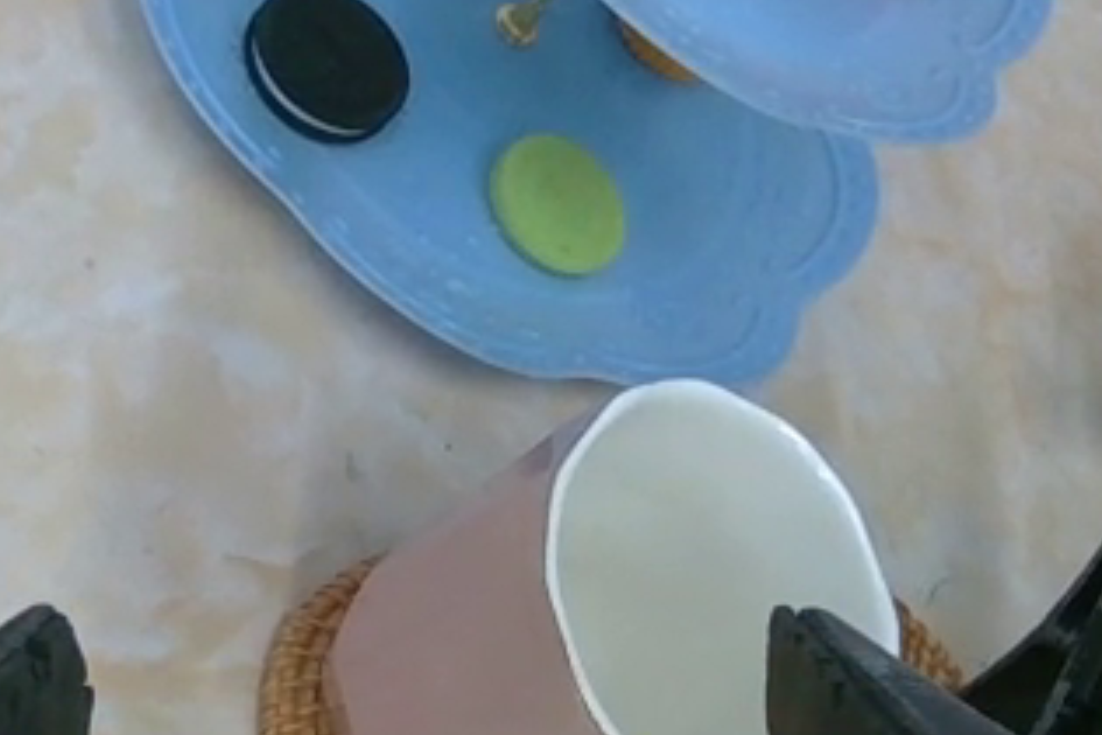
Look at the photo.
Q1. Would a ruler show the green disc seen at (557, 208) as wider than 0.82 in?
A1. yep

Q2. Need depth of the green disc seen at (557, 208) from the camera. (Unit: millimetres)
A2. Approximately 438 mm.

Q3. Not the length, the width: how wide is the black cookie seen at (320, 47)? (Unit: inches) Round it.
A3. roughly 2 in

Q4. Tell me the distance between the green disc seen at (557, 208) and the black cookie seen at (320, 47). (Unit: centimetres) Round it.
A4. About 8 cm.

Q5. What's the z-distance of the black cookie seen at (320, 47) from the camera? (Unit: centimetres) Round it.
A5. 41 cm, roughly.

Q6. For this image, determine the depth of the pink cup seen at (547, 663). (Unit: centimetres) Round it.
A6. Somewhere near 26 cm.

